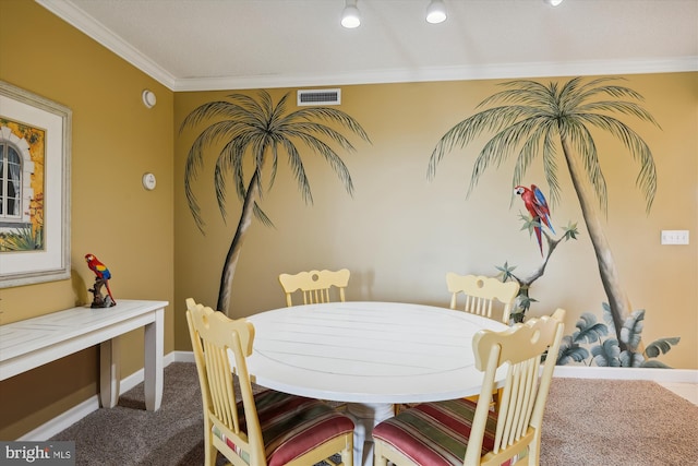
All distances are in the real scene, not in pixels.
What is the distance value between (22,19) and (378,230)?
2.60m

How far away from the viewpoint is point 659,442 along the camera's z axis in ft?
6.51

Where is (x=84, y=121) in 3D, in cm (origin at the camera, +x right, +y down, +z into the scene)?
(-173, -73, 222)

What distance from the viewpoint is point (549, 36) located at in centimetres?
237

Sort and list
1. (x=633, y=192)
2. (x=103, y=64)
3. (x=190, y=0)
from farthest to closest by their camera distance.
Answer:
1. (x=633, y=192)
2. (x=103, y=64)
3. (x=190, y=0)

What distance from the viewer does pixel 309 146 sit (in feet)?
9.99

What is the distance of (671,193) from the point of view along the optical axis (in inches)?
108

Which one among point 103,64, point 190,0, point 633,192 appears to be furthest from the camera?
point 633,192

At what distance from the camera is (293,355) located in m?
1.36

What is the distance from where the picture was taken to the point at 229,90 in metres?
3.09

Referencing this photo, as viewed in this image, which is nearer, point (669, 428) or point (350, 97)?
point (669, 428)

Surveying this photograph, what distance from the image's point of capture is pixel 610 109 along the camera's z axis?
2799mm

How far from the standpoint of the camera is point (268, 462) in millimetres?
1150

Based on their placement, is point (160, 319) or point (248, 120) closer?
point (160, 319)

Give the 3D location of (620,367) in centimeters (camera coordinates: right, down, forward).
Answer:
(222, 110, 279)

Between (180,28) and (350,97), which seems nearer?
(180,28)

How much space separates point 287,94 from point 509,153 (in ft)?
6.58

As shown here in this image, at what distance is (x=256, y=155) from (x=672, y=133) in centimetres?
346

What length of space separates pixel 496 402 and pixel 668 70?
299cm

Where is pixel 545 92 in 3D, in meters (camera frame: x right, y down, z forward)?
(1.64, -1.17, 2.83)

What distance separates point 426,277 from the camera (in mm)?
2959

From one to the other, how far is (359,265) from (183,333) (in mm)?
1736

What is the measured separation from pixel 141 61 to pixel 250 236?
1616 millimetres
